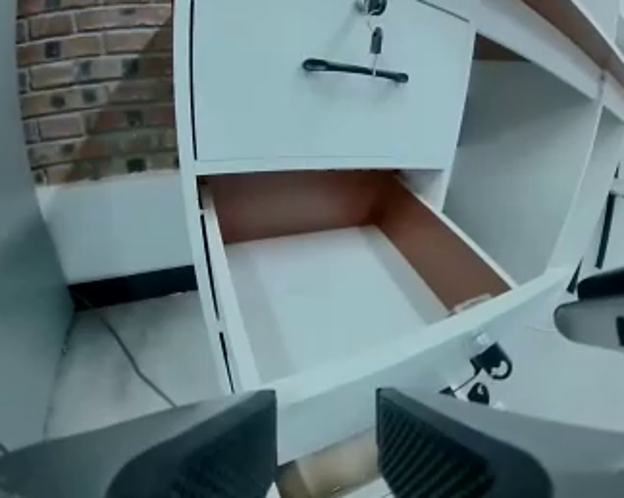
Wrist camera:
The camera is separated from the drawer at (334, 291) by 37 cm.
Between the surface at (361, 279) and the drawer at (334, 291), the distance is 5 cm.
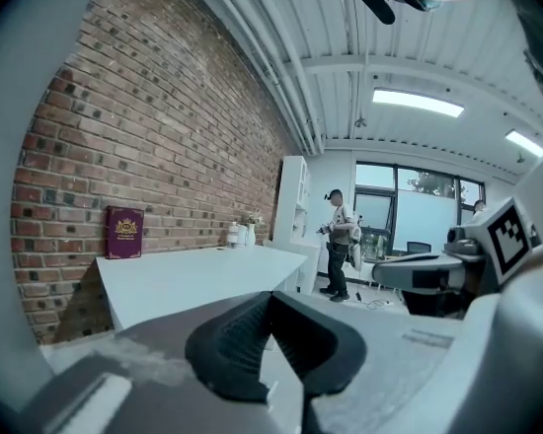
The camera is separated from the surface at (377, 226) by 267 cm.
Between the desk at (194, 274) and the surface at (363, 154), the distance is 344 cm.
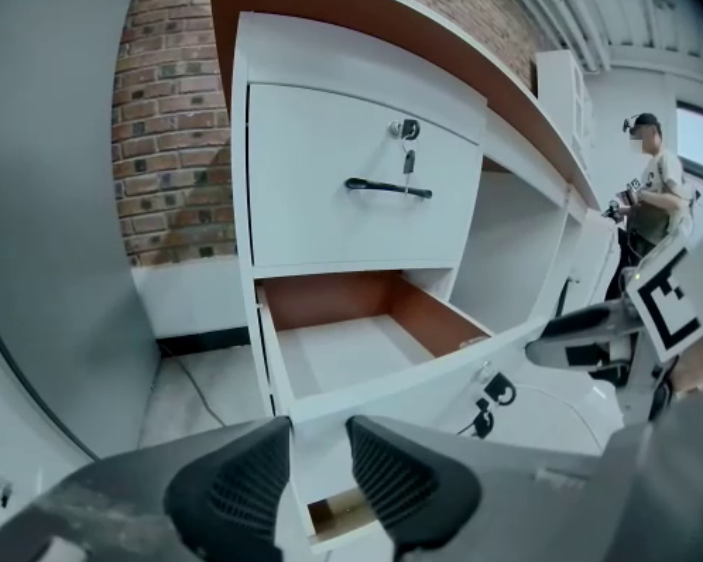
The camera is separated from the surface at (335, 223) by 22 cm.
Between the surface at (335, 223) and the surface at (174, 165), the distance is 62 cm.
